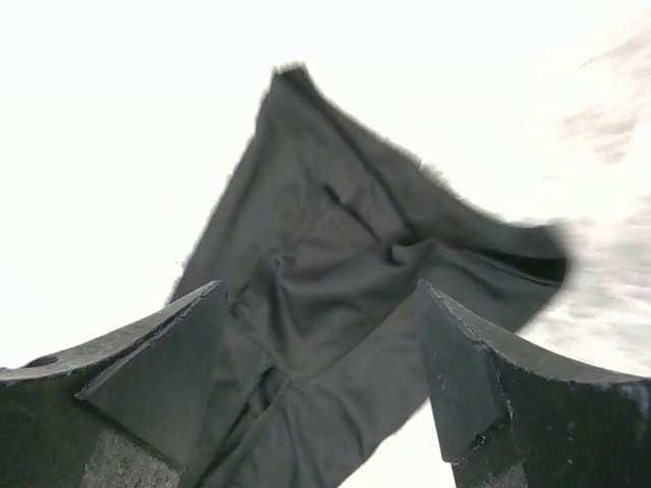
> If you measured straight from the spot at pixel <357, 450> to the spot at pixel <249, 194> with a ruler, what would you get?
22.6 cm
> So how far away from us is the spot at pixel <318, 285> in this picture?
30.9 cm
> how far apart the spot at pixel <318, 285> and the spot at pixel <577, 160>
19.1 cm
> How far apart are the spot at pixel <555, 112> and the spot at pixel <8, 224> in real space, point to point?
55.7 cm
> hey which is further back, the spot at pixel <357, 450> or the spot at pixel <577, 160>
The spot at pixel <357, 450>
